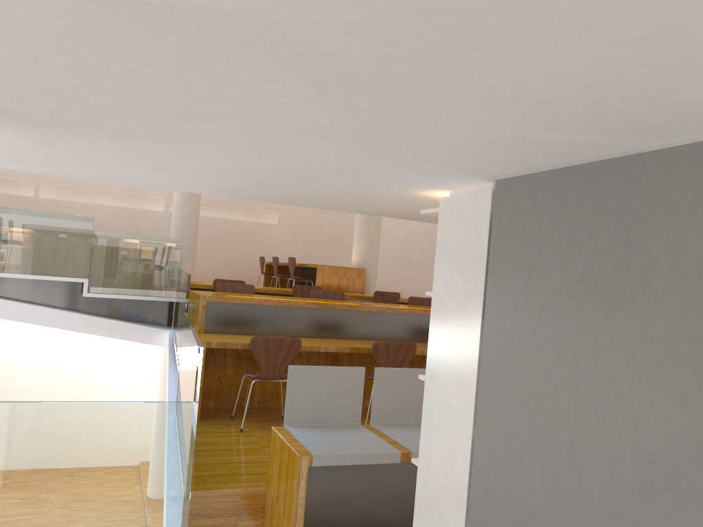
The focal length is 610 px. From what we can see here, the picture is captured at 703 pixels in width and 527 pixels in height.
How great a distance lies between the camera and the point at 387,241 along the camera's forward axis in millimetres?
12625

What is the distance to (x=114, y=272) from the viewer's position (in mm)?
7665

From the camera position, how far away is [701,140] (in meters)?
1.31

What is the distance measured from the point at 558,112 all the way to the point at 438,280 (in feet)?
3.86

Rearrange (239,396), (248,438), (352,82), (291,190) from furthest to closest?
(239,396), (248,438), (291,190), (352,82)

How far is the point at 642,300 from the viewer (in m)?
1.43

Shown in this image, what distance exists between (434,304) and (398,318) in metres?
3.42

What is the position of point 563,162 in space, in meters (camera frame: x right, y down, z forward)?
(0.58, -0.27, 1.66)

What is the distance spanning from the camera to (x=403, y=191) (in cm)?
248

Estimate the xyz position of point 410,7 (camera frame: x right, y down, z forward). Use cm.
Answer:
(8, -33, 79)

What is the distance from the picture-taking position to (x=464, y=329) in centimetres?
212

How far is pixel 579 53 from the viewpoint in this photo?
896 millimetres

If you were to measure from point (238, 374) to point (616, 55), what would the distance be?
4606mm

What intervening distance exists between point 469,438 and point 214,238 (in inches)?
405

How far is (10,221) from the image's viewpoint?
7151mm

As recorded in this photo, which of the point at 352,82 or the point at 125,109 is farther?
the point at 125,109

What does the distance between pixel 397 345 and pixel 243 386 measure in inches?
54.2

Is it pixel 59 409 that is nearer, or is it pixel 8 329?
pixel 59 409

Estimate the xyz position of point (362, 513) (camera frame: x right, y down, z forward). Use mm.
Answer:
(61, 1430, 3479)

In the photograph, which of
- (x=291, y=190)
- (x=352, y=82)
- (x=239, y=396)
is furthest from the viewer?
(x=239, y=396)

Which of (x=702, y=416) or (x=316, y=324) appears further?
(x=316, y=324)

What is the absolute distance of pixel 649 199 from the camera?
1.43 metres

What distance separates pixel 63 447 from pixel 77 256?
515cm
